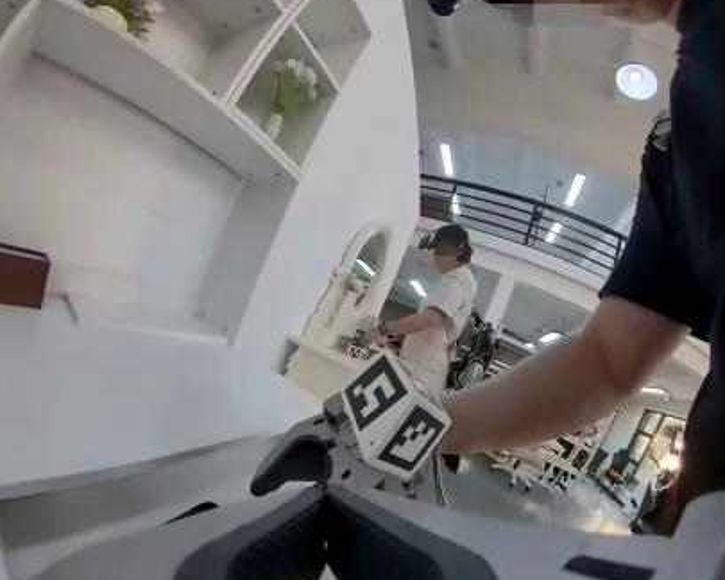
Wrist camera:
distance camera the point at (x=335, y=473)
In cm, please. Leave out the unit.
19.5
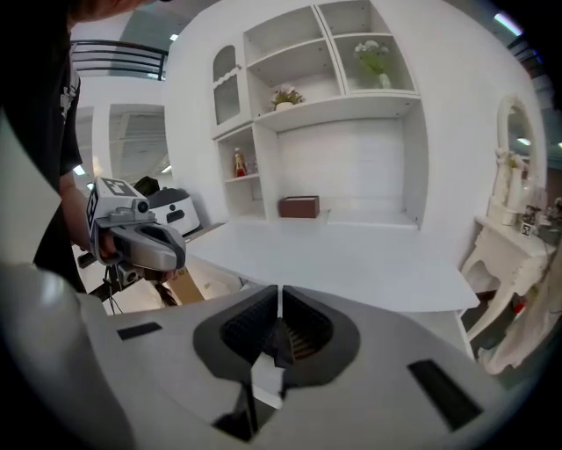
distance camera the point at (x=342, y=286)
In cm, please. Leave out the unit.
27.3
